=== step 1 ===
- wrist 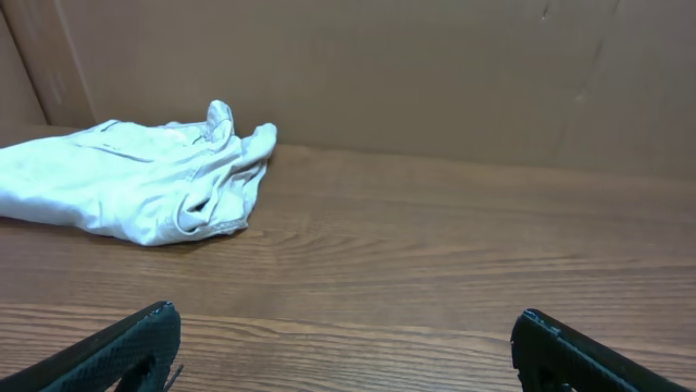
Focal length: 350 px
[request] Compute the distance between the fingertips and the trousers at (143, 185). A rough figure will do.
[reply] 36 cm.
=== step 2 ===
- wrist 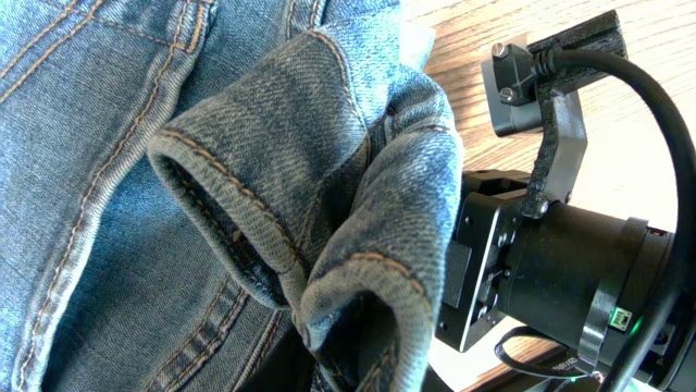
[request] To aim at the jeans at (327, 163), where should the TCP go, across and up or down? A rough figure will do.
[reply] Go 1 cm to the left and 3 cm up.
